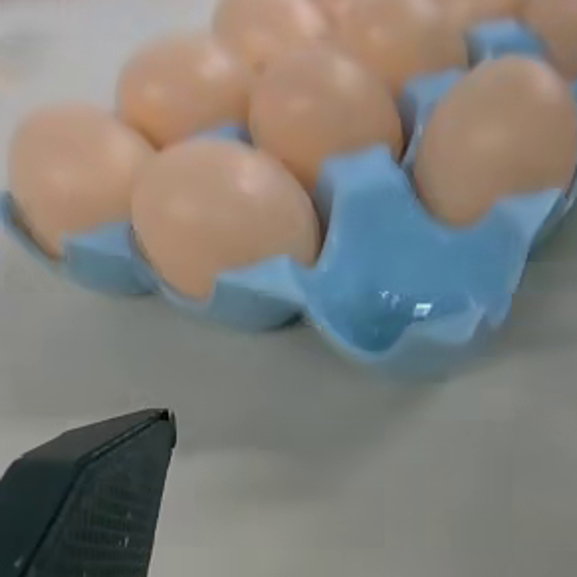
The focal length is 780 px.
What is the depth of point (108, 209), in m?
0.182
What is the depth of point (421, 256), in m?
0.181
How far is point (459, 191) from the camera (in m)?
0.179
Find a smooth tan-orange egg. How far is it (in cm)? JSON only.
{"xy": [500, 135], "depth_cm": 17.4}
